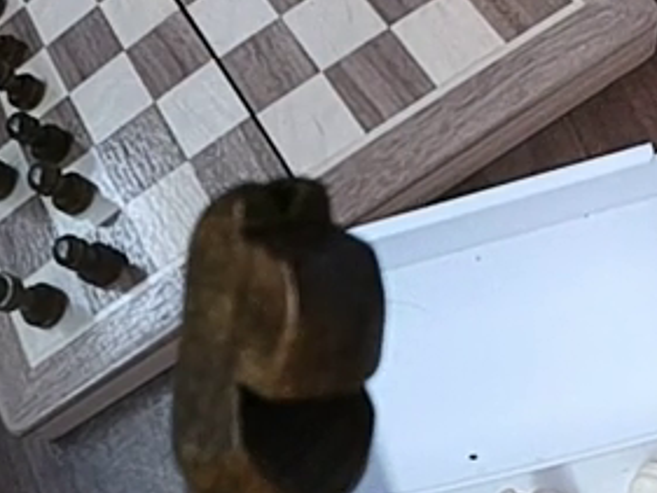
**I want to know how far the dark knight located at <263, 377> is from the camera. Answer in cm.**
5.1cm

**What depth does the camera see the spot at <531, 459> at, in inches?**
9.8in

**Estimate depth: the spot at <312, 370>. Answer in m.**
0.051m

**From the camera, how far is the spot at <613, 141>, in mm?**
273mm

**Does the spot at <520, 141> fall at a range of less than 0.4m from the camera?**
yes

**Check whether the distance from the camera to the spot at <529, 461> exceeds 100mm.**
yes

